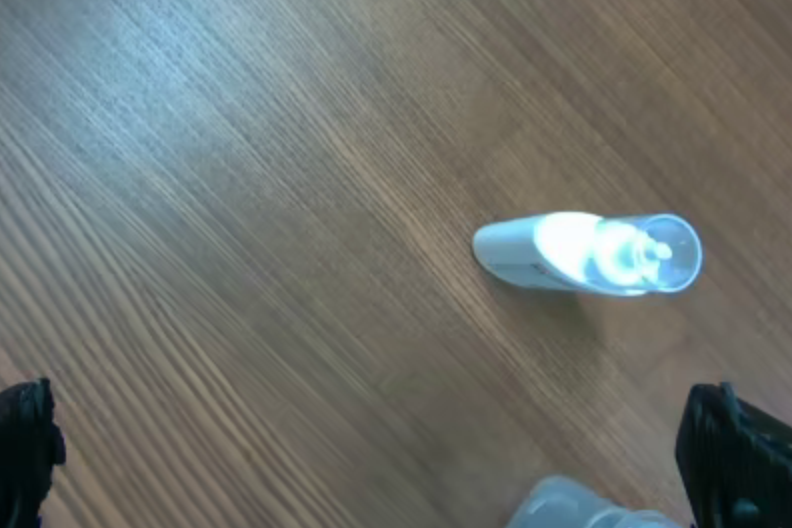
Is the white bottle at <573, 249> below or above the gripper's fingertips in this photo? above
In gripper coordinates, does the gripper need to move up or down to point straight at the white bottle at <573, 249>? down
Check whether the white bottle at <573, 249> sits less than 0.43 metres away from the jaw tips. yes
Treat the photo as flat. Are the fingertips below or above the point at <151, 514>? above
